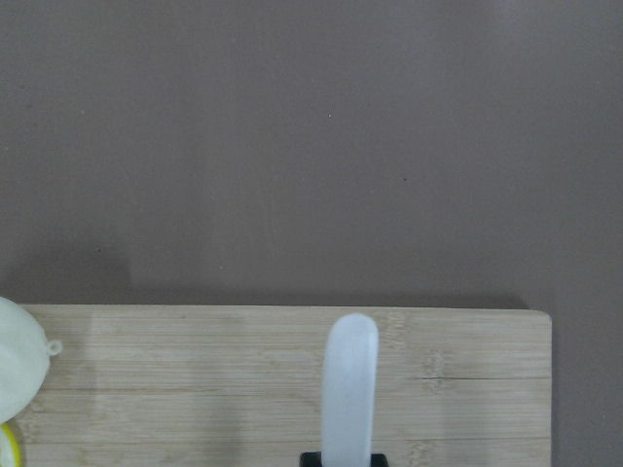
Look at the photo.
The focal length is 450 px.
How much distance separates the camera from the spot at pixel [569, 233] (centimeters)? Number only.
25.7
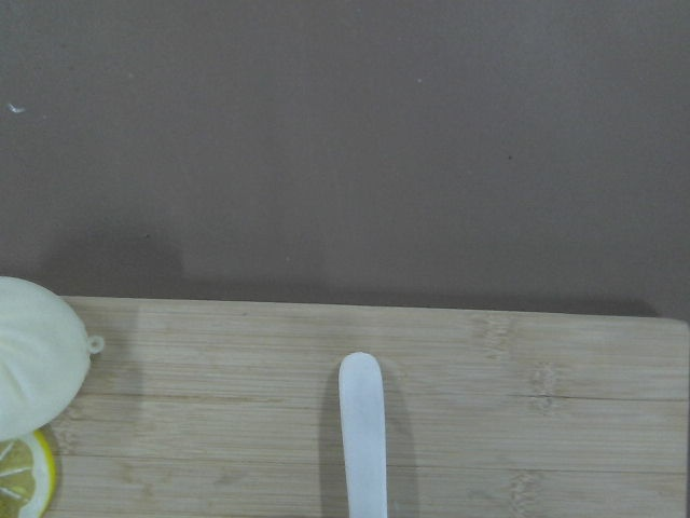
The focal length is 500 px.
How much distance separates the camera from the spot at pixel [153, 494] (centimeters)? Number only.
20.3
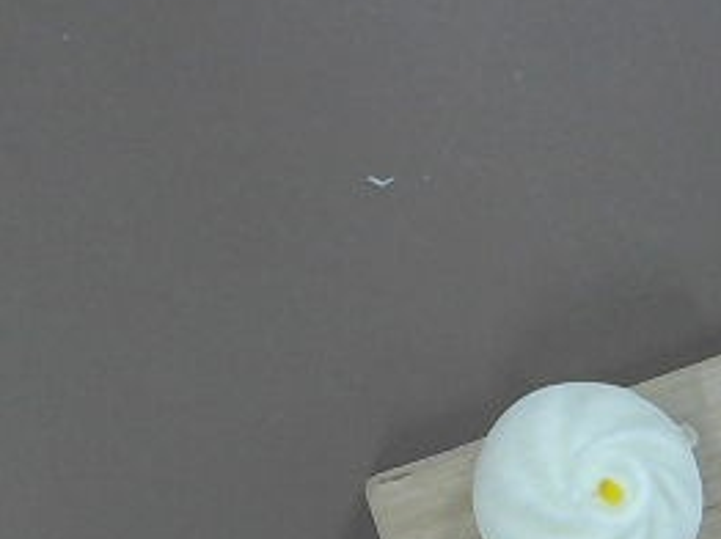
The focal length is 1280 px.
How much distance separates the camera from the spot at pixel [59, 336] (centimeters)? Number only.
37.0
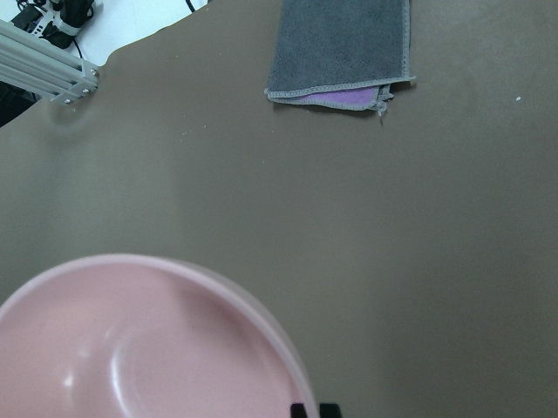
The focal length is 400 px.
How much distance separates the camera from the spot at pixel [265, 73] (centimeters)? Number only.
40.6
